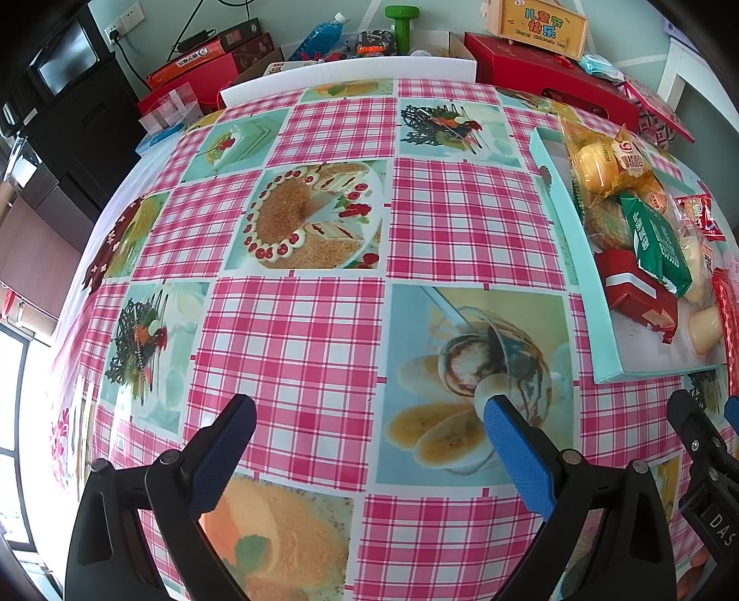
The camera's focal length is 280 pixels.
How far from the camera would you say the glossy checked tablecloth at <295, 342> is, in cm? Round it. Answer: Maybe 16 cm.
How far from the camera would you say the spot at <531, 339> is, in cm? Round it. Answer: Maybe 15 cm.
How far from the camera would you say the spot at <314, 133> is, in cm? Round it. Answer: Maybe 25 cm.
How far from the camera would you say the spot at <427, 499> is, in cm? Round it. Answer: Maybe 12 cm.
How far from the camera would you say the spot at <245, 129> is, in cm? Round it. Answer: Maybe 26 cm.
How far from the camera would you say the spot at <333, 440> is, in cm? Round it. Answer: Maybe 14 cm.
